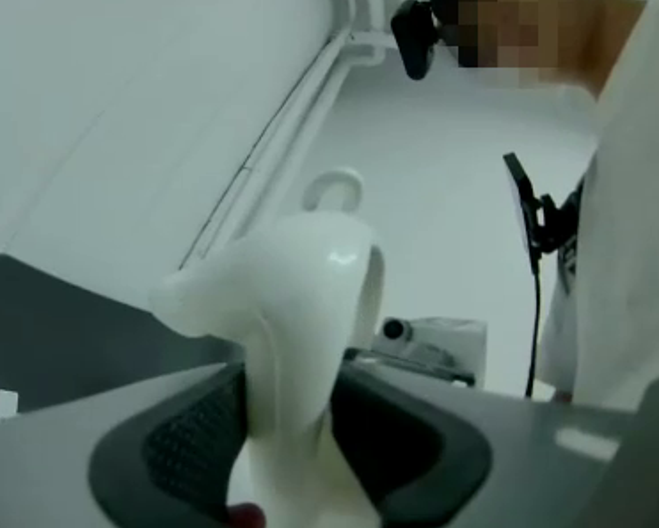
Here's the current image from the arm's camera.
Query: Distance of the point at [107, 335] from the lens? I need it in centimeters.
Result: 39.0 centimeters
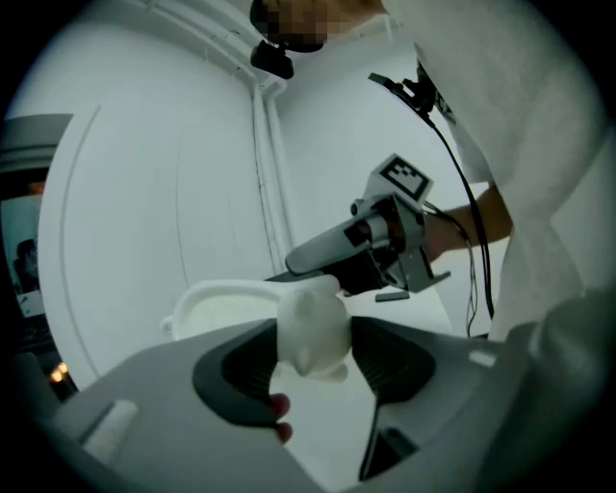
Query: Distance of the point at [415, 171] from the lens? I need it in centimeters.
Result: 12.9 centimeters
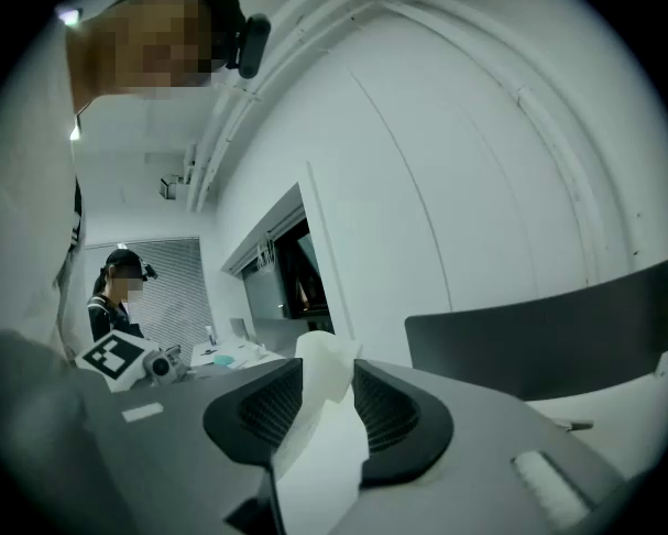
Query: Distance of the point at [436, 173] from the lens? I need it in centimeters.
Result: 53.5 centimeters
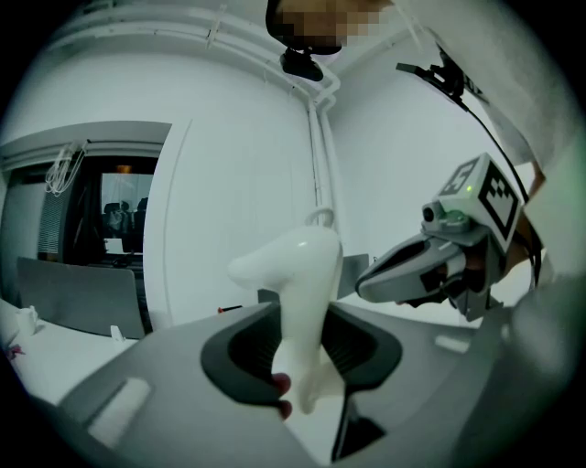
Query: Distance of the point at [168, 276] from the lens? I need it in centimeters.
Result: 39.4 centimeters
